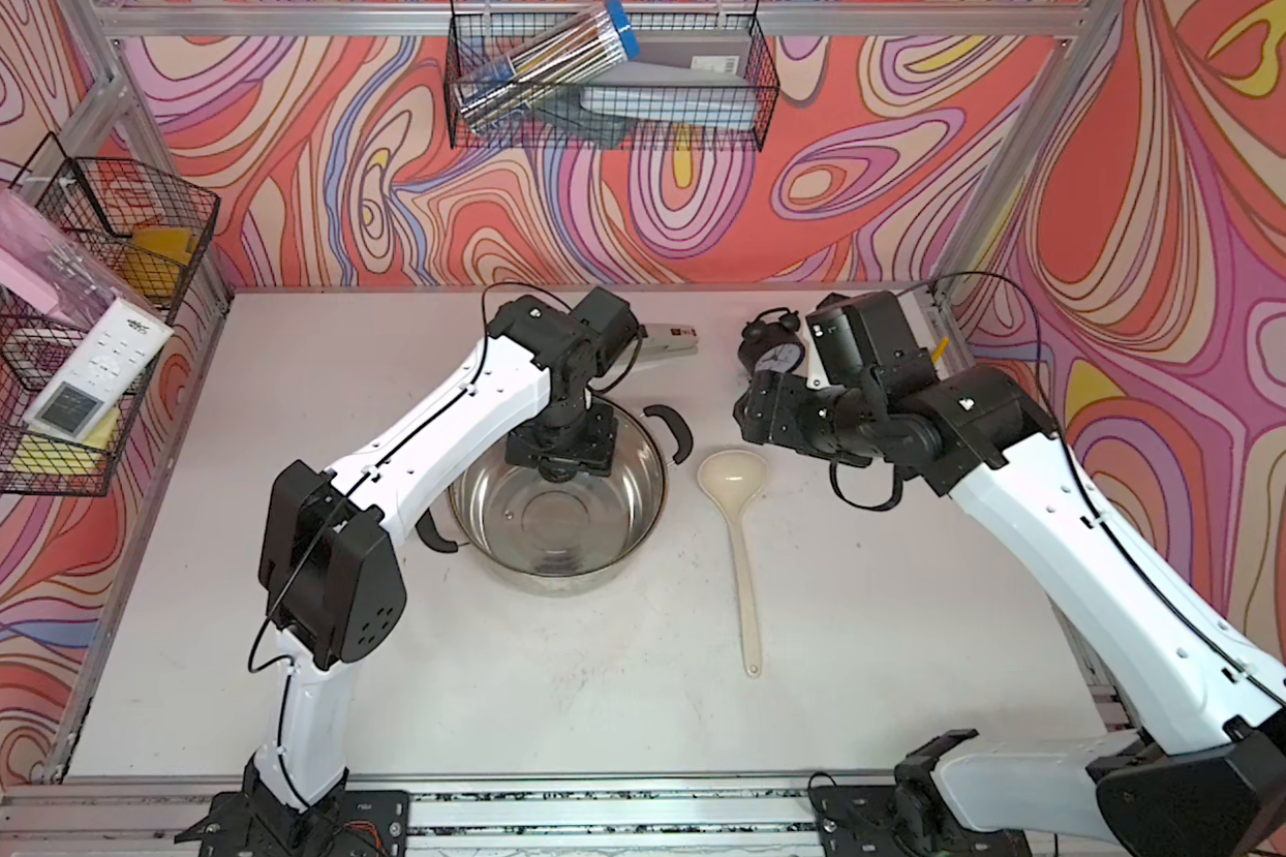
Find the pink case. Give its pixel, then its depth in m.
(64, 271), 0.734 m
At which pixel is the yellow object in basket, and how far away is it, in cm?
(154, 261), 79.0 cm
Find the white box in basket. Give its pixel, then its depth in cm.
(693, 78), 90.0 cm
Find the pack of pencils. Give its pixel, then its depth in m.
(604, 38), 0.790 m
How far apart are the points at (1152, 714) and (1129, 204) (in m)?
0.664
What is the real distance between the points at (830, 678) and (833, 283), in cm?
66.4
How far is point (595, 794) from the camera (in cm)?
77.9
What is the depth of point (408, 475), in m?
0.518
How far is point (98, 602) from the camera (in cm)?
94.7
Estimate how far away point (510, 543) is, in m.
0.951
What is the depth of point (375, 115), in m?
1.033
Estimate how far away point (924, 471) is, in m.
0.514
